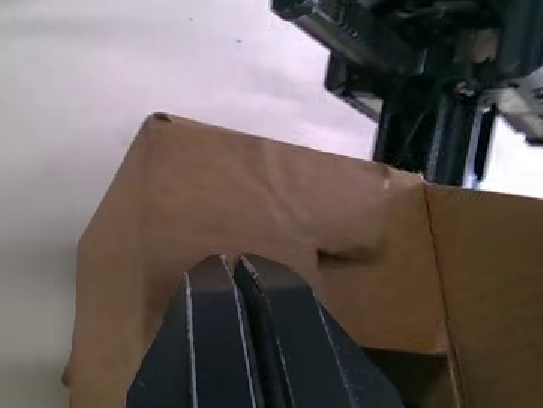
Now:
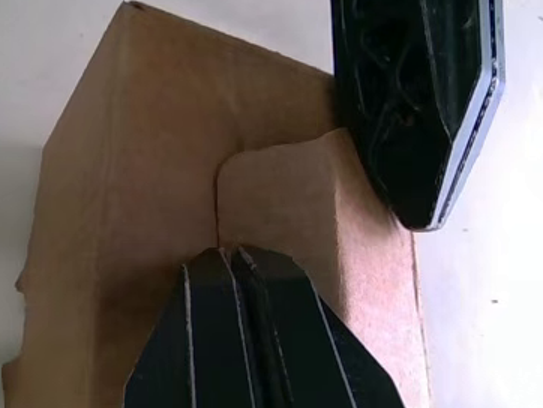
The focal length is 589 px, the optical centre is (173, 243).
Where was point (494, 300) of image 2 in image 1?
out of view
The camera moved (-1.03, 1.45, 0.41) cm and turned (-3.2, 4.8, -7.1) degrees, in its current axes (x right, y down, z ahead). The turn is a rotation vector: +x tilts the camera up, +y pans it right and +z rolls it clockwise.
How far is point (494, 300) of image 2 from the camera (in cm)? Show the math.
Match in image 1: out of view, so can't triangulate
Depth ≈ 20.4 cm
